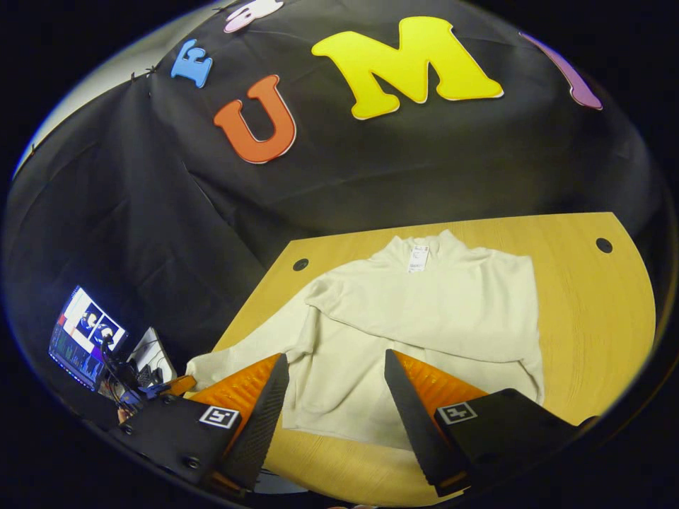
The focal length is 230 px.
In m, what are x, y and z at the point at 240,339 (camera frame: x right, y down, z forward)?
(-0.269, 0.260, 0.535)

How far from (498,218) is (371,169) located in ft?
1.229

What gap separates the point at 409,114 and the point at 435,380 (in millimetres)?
536

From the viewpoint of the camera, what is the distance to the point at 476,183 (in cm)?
46.0

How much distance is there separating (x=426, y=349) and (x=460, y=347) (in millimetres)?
54

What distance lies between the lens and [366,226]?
71.1 centimetres

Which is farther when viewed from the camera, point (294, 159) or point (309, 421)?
point (294, 159)

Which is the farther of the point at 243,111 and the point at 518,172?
the point at 243,111

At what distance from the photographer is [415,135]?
436mm

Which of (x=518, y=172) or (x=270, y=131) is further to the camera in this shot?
(x=270, y=131)

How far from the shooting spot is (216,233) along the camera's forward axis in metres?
0.863

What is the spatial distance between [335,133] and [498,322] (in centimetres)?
58.3

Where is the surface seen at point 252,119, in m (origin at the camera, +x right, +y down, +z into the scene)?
(-0.253, -0.455, 0.525)

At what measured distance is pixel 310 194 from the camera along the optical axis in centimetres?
68.6

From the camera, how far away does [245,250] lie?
0.975 m

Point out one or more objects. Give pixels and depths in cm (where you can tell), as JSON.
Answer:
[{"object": "cream sweater", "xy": [434, 311], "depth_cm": 36.8}, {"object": "wooden table", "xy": [590, 297]}]

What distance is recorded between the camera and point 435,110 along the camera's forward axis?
14.45 inches

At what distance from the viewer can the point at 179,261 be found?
0.772 meters
